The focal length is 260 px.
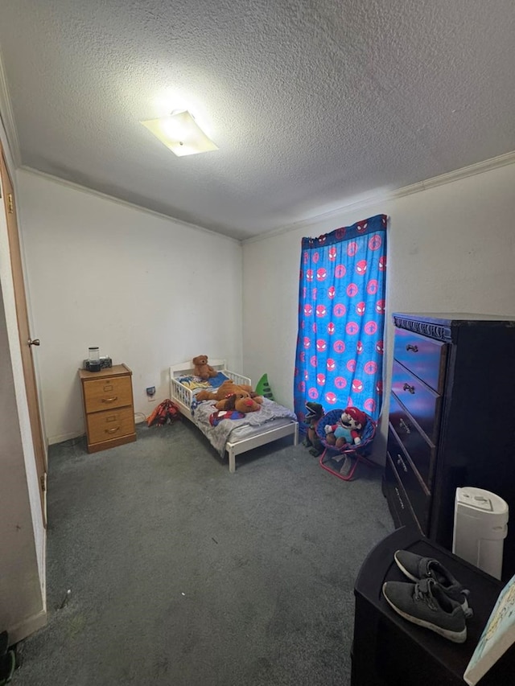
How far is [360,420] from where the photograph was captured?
2297mm

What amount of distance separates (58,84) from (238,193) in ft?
4.49

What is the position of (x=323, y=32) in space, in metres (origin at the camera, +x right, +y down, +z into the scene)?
(0.26, -1.21, 1.02)

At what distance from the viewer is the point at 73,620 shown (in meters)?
1.18

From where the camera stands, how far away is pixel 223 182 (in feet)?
7.35

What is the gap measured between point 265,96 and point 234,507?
251cm

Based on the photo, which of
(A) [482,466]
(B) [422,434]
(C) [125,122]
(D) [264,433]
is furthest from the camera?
(D) [264,433]

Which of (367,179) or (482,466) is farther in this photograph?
(367,179)

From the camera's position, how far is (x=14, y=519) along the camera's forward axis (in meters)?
1.07

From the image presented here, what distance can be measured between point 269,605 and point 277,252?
10.5 feet

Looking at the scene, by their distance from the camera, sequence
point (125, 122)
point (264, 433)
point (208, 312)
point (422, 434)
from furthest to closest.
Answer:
point (208, 312) > point (264, 433) > point (125, 122) > point (422, 434)

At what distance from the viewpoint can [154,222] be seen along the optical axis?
3088 millimetres

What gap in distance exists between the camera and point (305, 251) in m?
2.87

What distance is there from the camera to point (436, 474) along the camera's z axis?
3.89ft

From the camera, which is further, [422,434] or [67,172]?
[67,172]

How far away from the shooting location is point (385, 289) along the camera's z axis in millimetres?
2273

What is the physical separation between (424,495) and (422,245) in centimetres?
177

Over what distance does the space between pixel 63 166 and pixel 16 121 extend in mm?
532

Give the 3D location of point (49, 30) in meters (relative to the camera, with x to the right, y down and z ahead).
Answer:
(-0.88, -1.32, 1.10)

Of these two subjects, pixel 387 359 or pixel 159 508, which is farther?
pixel 387 359

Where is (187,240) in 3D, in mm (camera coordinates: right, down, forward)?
(-911, -1322, 3371)

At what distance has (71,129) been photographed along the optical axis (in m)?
1.71

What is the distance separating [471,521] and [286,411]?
1.83 m
